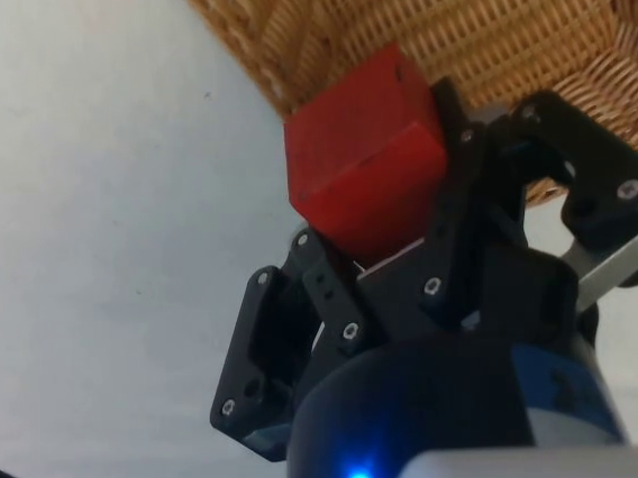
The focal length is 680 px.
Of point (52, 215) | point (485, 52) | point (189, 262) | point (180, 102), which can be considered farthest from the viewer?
point (189, 262)

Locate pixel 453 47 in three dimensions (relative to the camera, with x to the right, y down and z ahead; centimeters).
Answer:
(7.1, -10.1, 36.4)

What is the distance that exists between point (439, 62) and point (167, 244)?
8.76 inches

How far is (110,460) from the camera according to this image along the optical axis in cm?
67.8

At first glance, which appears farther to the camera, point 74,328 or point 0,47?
point 74,328

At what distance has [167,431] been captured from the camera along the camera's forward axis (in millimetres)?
644

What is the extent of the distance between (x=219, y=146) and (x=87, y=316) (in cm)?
19.7

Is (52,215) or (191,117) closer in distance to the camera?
(191,117)

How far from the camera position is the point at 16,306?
1.686ft

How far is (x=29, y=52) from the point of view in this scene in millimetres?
372

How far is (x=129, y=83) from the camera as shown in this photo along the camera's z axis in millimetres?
387

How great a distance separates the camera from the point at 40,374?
0.573 m

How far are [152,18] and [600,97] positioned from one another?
0.241 m

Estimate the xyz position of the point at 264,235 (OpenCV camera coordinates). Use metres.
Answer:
(-0.038, -0.003, 0.473)

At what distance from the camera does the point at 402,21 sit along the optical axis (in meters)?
0.353

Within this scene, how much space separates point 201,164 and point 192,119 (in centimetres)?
3.3

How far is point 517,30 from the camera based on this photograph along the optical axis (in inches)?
14.13

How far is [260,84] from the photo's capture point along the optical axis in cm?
31.9

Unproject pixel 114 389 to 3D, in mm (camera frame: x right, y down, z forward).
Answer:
(-178, 131, 594)

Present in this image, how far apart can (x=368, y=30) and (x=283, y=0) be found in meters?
0.054

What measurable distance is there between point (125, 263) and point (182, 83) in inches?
6.14

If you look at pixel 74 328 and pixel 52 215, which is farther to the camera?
pixel 74 328

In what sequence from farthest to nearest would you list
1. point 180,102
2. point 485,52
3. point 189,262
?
point 189,262
point 180,102
point 485,52
